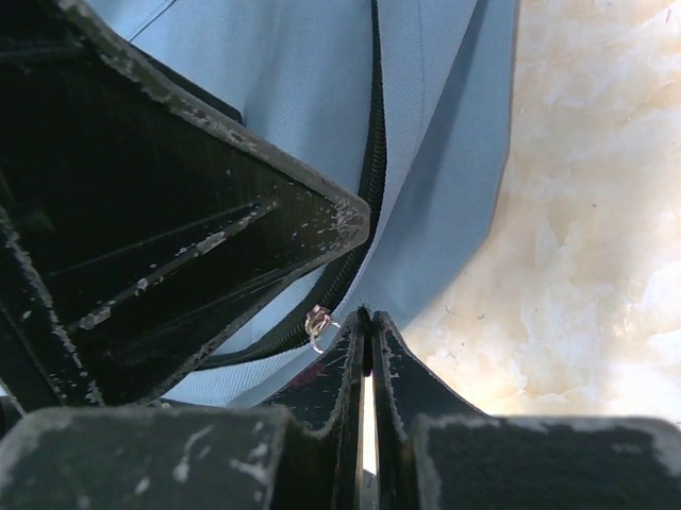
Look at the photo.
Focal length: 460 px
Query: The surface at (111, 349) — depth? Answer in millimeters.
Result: 93 millimeters
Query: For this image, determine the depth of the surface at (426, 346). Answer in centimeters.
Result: 22.8 centimeters
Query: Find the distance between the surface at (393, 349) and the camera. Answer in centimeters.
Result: 10.8 centimeters
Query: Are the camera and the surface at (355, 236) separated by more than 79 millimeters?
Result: yep
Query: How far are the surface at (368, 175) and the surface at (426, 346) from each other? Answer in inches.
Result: 4.3 inches
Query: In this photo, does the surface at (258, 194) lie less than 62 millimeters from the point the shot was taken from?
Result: nope
